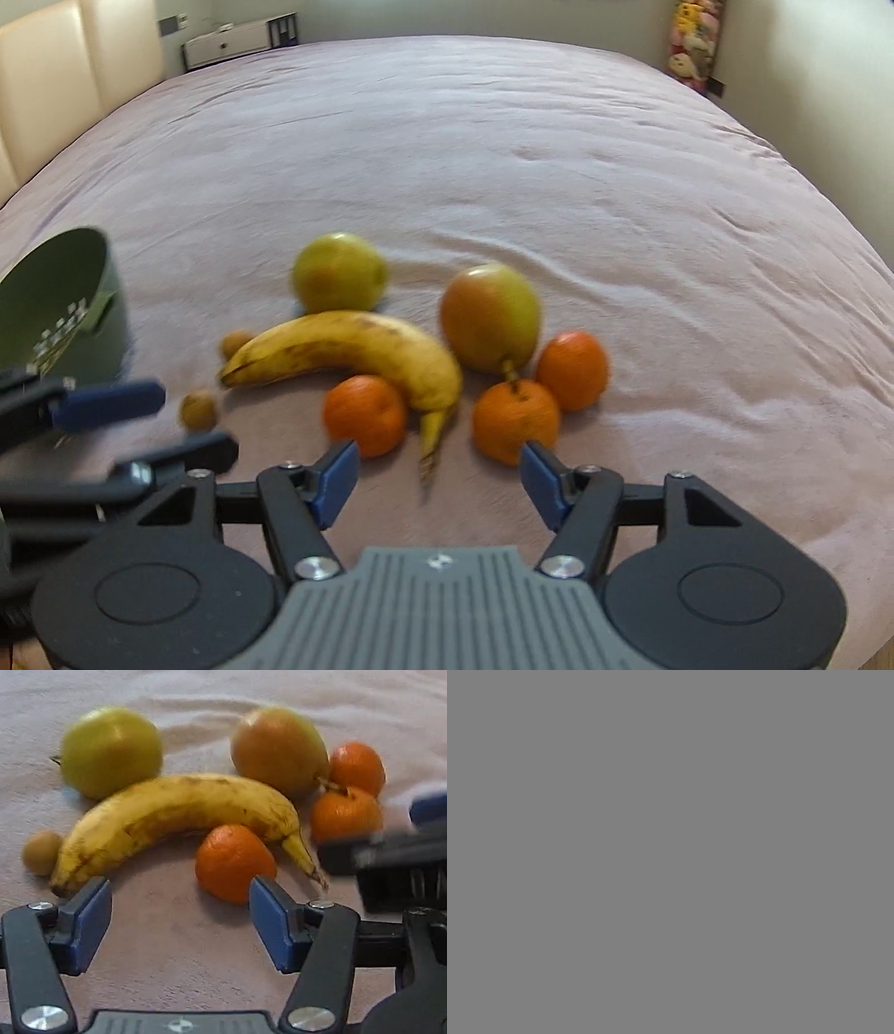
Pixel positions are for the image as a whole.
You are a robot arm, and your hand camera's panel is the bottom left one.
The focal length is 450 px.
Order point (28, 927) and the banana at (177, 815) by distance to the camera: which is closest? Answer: point (28, 927)
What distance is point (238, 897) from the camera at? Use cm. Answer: roughly 24.7 cm
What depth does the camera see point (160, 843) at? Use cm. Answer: roughly 27.5 cm
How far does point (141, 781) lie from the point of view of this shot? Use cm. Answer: roughly 28.5 cm
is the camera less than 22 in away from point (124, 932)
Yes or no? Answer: yes
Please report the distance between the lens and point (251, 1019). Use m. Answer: roughly 0.068 m
